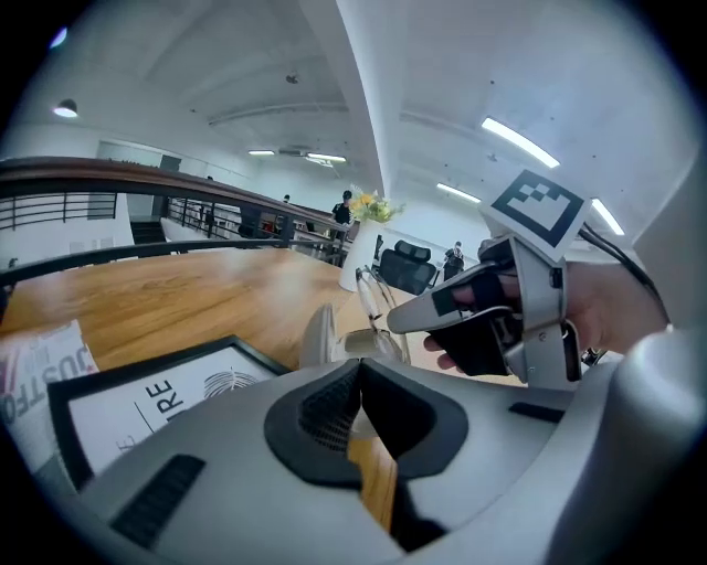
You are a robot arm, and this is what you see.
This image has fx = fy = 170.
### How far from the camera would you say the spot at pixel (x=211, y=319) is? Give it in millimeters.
207

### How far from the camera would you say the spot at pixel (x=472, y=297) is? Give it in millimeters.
107

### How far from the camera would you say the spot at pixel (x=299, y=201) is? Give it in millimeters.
5446

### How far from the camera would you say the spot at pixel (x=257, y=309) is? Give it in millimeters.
279

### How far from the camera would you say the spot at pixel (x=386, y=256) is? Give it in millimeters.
1561

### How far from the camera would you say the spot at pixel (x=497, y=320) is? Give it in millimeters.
96

